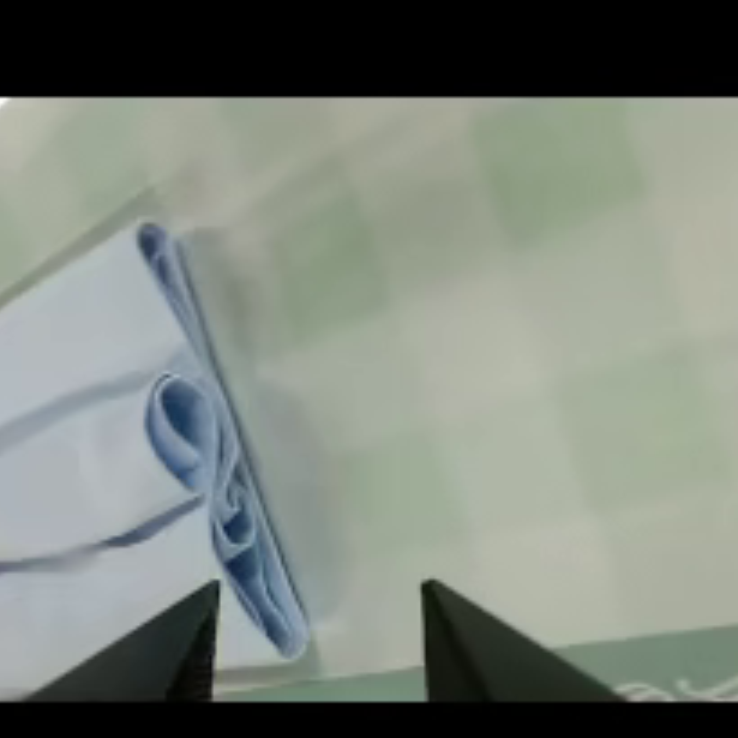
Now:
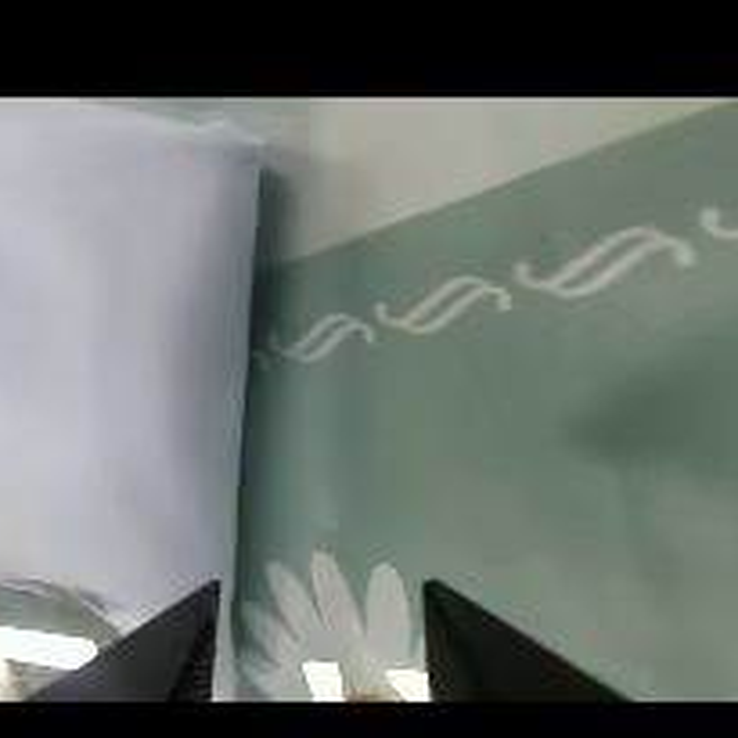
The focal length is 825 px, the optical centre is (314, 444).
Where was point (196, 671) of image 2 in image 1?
on the gripper
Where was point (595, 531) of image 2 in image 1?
out of view
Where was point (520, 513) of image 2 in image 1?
out of view
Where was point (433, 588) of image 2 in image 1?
on the gripper
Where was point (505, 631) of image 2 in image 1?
on the gripper
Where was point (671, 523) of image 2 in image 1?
out of view
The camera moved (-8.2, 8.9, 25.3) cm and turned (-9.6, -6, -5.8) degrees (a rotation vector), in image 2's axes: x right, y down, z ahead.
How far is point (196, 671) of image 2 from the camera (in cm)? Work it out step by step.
Same point in image 1: it moves with the camera, so can't triangulate
Depth ≈ 16.9 cm
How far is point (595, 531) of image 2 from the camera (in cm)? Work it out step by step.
Same point in image 1: out of view, so can't triangulate
Depth ≈ 17.0 cm
